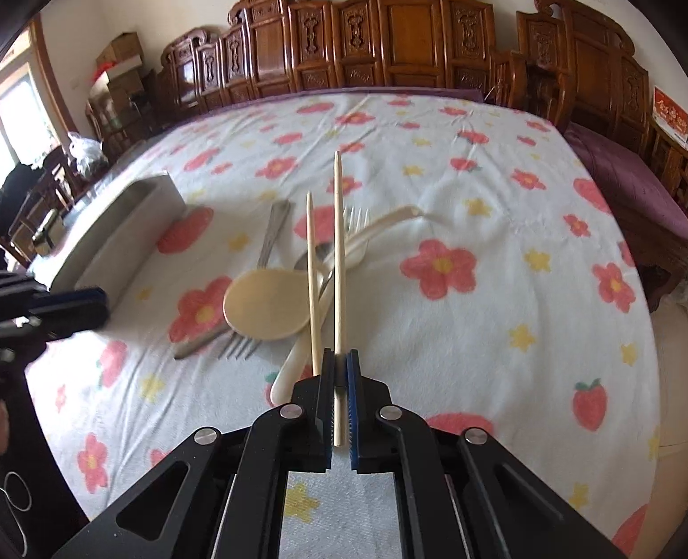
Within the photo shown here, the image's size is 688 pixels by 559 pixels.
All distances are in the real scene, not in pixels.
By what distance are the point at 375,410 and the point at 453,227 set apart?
0.17m

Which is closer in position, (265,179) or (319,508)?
(319,508)

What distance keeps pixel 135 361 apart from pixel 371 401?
20.6cm

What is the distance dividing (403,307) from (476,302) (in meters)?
0.05

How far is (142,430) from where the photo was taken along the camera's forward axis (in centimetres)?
13.5

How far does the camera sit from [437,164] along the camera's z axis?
0.28m

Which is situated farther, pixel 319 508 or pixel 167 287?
pixel 167 287

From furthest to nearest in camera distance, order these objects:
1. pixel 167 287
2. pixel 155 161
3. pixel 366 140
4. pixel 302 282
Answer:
pixel 155 161, pixel 366 140, pixel 167 287, pixel 302 282

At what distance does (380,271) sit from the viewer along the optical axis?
0.19 metres

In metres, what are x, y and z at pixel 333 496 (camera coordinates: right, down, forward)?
(-0.005, 0.110, 0.107)

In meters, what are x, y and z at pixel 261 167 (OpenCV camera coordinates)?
(-0.109, -0.151, 0.332)

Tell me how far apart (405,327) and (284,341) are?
77 millimetres

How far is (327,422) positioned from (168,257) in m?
0.26

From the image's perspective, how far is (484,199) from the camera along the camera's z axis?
0.23m

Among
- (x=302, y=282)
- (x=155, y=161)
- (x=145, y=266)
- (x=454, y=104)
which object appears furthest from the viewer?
(x=155, y=161)

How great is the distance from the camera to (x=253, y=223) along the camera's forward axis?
0.25 meters

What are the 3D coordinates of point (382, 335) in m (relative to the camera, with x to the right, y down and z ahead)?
(0.023, 0.034, 0.163)

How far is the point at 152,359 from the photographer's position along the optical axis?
17.2 centimetres

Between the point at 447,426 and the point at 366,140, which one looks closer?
the point at 447,426

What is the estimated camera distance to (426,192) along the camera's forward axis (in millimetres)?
245

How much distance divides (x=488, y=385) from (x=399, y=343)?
0.06 meters

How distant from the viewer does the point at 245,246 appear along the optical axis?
233mm

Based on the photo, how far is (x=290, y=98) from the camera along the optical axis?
1.01 m
